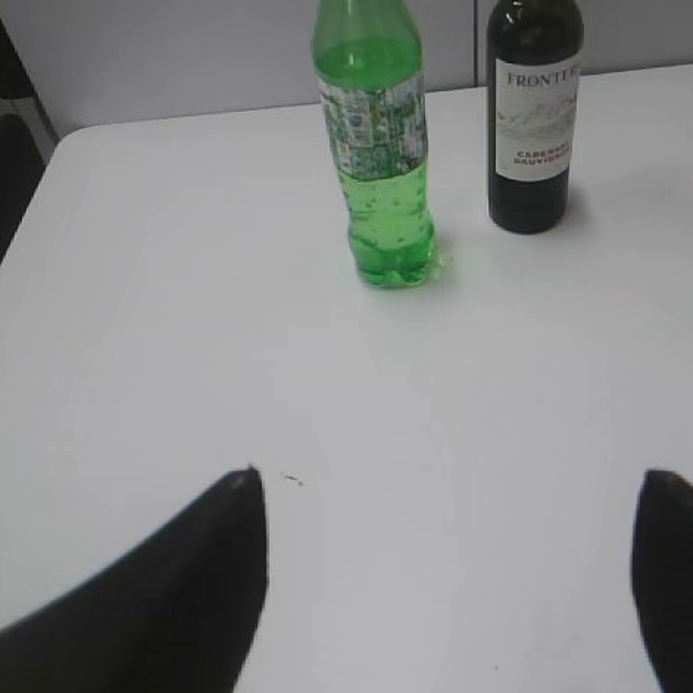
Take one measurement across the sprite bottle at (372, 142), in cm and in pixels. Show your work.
True size ~ 5.8 cm
Edge pixels: (330, 146), (427, 139)
Apparent size = sqrt((427 - 330)**2 + (146 - 139)**2) = 97 px
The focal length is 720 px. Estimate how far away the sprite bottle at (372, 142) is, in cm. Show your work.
Depth = focal length * true size / apparent size = 720 * 5.8 / 97 = 43.1 cm
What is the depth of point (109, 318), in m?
0.499
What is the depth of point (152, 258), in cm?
54.2
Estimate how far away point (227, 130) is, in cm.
66.3
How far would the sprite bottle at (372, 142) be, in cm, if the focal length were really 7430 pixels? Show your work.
Depth = focal length * true size / apparent size = 7430 * 5.8 / 97 = 444.3 cm
